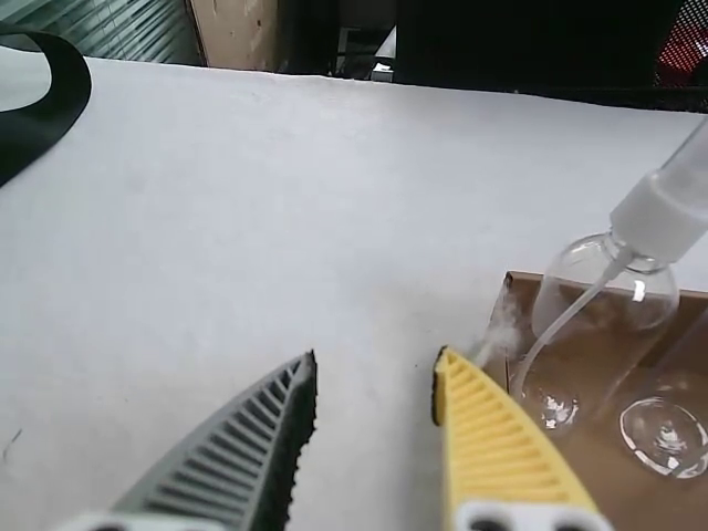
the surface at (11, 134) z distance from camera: 0.372 meters
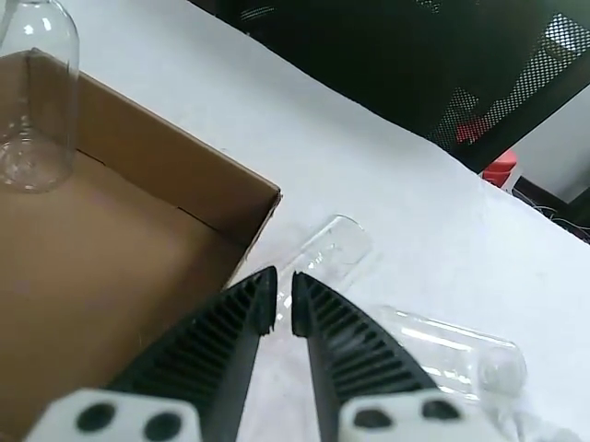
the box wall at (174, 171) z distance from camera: 0.228 meters
